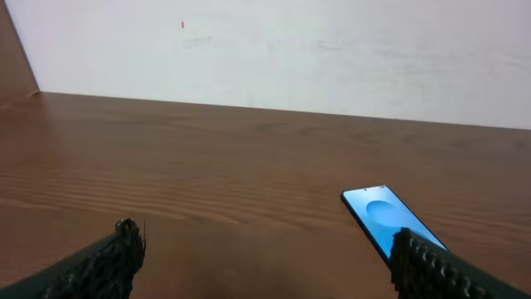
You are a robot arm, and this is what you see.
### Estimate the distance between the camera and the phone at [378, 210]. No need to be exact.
about 341 mm

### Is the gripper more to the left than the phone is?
yep

